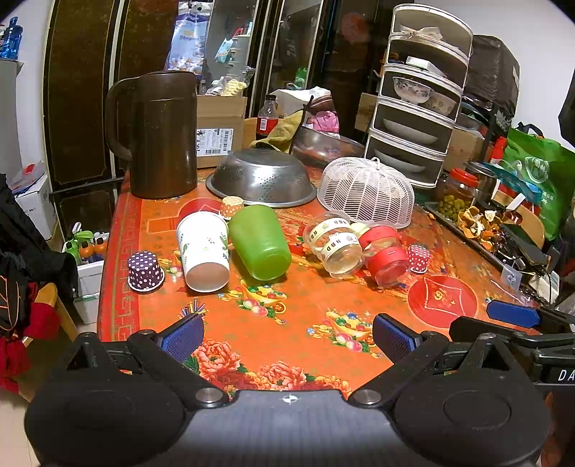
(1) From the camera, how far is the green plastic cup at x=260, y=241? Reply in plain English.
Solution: Depth: 314 mm.
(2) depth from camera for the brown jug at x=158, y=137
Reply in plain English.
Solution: About 430 mm from the camera.
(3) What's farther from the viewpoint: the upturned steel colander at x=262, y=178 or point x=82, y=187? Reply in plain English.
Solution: Point x=82, y=187, it's more distant.
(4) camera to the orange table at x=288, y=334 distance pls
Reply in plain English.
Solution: It's 280 mm away.
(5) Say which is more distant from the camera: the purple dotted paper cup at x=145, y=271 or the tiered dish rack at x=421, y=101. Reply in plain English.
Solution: the tiered dish rack
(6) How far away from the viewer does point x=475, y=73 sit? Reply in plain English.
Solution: I'd say 704 mm.
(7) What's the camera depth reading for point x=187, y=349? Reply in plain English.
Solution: 116 mm.
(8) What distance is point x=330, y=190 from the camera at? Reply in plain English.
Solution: It's about 535 mm away.
